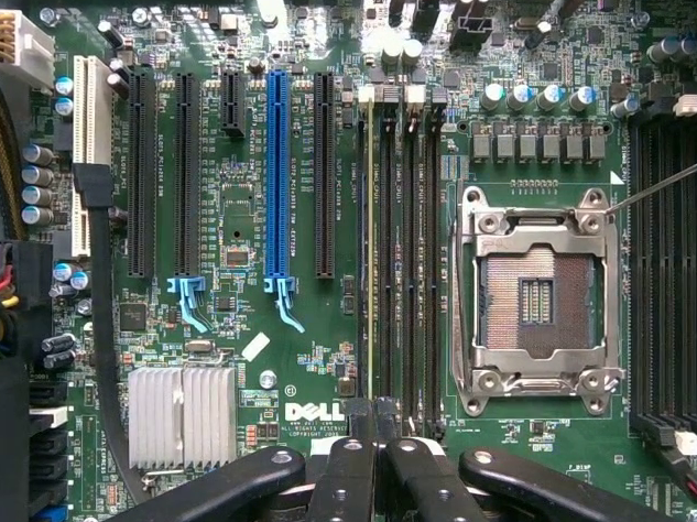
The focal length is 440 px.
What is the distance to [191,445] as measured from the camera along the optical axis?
0.185 m

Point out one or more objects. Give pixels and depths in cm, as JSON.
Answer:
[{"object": "socket", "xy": [535, 301], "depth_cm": 19.5}]

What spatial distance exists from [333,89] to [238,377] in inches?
5.34

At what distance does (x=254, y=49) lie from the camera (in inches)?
7.87

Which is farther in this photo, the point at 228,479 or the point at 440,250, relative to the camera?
the point at 440,250

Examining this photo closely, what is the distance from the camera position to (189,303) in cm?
18.3

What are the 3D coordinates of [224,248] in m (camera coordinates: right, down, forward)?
(-0.057, -0.006, 0.198)

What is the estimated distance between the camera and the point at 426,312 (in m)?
0.195

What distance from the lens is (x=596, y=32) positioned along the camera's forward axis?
20.1 cm

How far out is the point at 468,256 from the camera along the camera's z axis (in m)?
0.197

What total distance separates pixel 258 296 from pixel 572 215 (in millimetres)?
147

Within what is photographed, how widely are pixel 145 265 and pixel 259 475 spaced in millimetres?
128

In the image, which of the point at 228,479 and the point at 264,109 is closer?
the point at 228,479

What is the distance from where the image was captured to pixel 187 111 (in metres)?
0.190

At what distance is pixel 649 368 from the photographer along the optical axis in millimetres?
194

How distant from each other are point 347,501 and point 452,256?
0.135 m

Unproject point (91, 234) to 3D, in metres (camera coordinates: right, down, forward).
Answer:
(-0.107, -0.011, 0.179)
